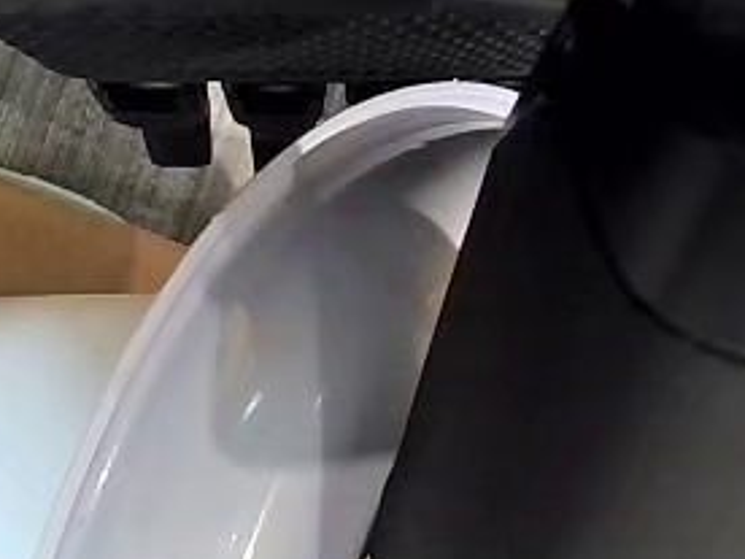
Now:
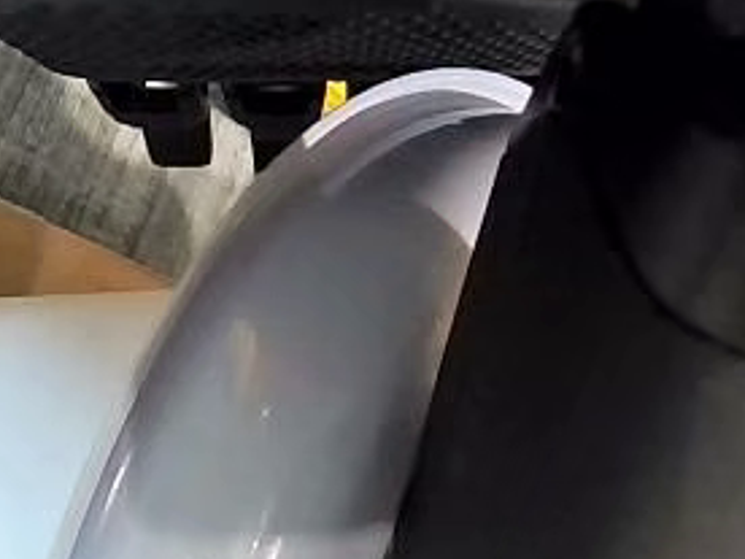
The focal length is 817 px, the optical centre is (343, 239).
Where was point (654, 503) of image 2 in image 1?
moved
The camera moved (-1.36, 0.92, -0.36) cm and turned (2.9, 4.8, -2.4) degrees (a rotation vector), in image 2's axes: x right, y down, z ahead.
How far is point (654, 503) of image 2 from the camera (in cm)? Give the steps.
Same point in image 1: it moved, so can't triangulate
Depth by eye ≈ 6.4 cm
